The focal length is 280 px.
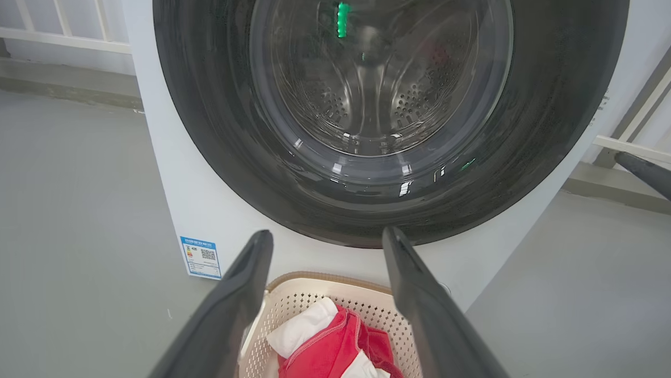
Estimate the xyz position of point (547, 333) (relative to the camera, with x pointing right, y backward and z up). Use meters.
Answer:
(0.501, -0.607, -0.341)

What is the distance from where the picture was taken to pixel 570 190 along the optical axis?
3.751 ft

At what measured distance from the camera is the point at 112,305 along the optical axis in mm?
482

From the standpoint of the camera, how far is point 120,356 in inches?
16.67

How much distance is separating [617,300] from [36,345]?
1347 mm

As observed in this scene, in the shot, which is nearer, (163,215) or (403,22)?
(403,22)

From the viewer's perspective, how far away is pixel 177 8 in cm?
28.0

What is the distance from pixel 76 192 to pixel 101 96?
498 millimetres

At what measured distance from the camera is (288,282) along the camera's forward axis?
45.9 centimetres

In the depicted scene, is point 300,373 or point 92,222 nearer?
point 300,373

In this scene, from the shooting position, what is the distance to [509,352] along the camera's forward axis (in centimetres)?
55.4

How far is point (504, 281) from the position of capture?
70.5 cm

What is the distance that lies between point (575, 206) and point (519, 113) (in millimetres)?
1076

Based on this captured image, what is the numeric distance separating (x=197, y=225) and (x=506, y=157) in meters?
0.492

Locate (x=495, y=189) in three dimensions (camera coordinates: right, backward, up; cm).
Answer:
(21.5, -36.6, 0.0)

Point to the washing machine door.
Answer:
(382, 115)

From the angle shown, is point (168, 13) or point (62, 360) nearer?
point (168, 13)

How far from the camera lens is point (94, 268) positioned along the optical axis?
0.529 m
